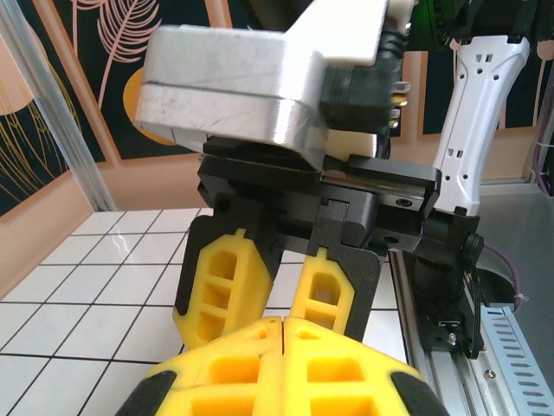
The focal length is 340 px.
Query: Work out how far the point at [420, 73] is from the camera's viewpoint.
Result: Looks like 626 mm.
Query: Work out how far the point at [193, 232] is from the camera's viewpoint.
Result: Looks like 134 mm.
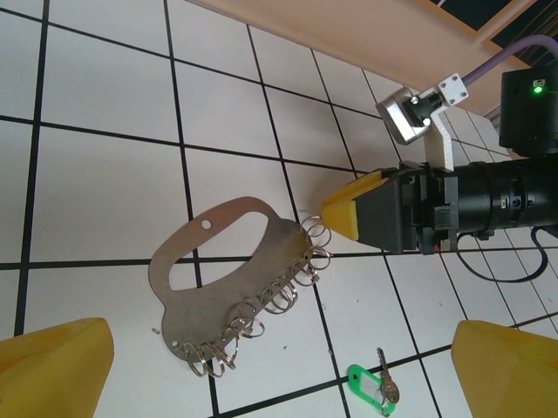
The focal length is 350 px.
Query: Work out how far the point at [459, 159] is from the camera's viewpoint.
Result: Looks like 560 mm.
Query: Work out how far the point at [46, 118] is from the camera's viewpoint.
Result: Looks like 235 mm.
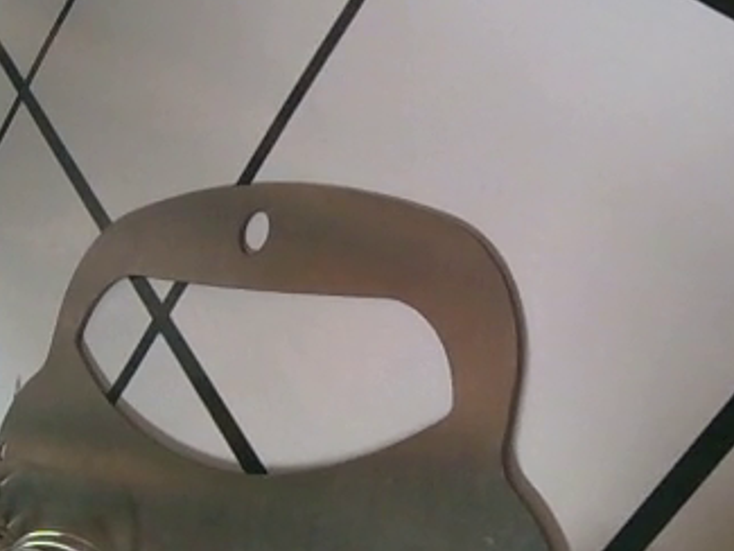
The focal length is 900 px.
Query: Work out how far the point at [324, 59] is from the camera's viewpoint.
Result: Looks like 163 mm.
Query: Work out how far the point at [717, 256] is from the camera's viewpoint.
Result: Looks like 103 mm.
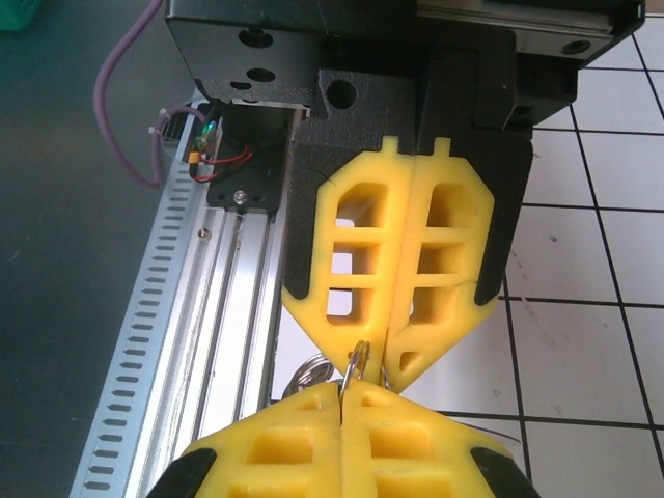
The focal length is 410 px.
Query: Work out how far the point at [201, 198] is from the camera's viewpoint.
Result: Looks like 408 mm.
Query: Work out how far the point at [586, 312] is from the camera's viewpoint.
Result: Looks like 354 mm.
